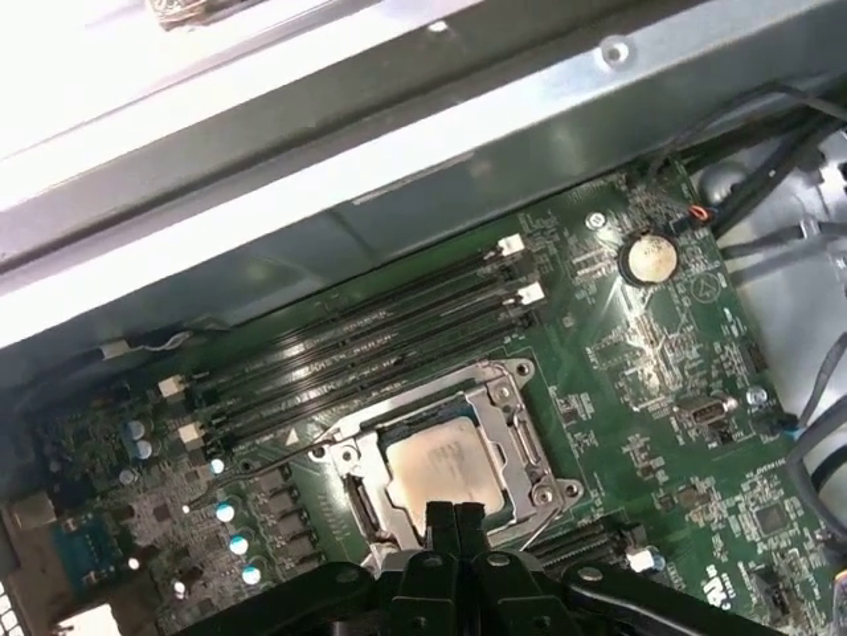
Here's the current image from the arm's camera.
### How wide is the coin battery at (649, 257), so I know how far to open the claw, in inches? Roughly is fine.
1 in

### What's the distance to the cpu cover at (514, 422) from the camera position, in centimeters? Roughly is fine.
22 cm

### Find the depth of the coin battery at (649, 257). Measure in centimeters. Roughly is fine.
22 cm

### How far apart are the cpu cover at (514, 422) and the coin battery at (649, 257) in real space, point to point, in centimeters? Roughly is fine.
9 cm

